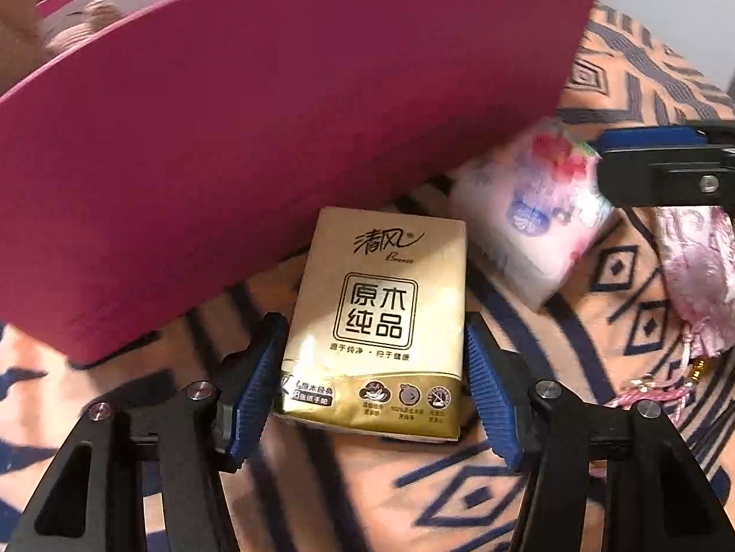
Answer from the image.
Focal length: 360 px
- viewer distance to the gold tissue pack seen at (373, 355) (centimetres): 10.0
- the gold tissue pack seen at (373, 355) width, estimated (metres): 0.052
